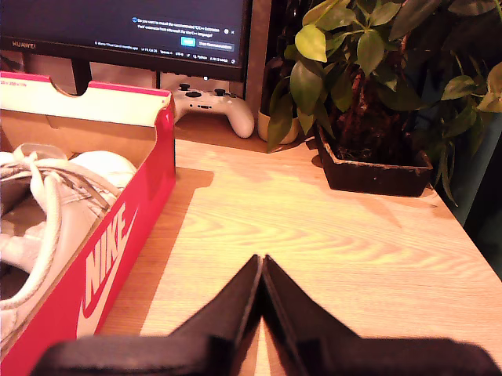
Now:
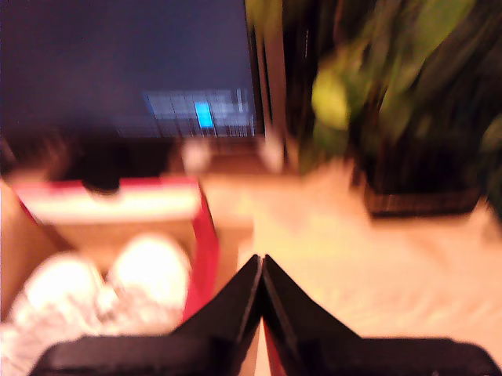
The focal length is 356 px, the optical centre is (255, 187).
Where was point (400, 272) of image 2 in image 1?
[353, 225]
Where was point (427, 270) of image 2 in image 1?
[379, 227]
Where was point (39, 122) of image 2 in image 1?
[18, 32]
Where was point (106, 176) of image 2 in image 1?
hidden
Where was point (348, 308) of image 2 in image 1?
[299, 243]
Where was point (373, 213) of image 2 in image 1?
[333, 180]
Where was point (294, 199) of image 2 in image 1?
[258, 163]
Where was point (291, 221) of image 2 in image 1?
[252, 177]
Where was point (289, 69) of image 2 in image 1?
[273, 38]
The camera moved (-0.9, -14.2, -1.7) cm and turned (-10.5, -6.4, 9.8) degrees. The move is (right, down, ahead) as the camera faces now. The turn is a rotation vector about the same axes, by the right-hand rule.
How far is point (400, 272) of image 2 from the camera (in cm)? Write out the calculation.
Match in image 1: (353, 225)
Lens distortion: small
Corrected for the turn = (353, 225) rotated by (10.5, 6.4, -9.8) degrees = (397, 139)
Shift in y = 139 - 272 = -133 px
Pixels from centre = 139 - 187 = -48 px
Depth = (focal length * move down - pixels from centre * move ahead) / shift = (356 * (-14.2) - (-48) * (-1.7)) / (-133) = (-5055.2 - 81.6) / (-133) = -5136.8 / (-133) = 38.6 cm
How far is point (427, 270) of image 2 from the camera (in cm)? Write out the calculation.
Match in image 1: (379, 227)
Lens distortion: small
Corrected for the turn = (379, 227) rotated by (10.5, 6.4, -9.8) degrees = (425, 136)
Shift in y = 136 - 270 = -134 px
Pixels from centre = 136 - 187 = -51 px
Depth = (focal length * move down - pixels from centre * move ahead) / shift = (356 * (-14.2) - (-51) * (-1.7)) / (-134) = (-5055.2 - 86.7) / (-134) = -5141.9 / (-134) = 38.4 cm
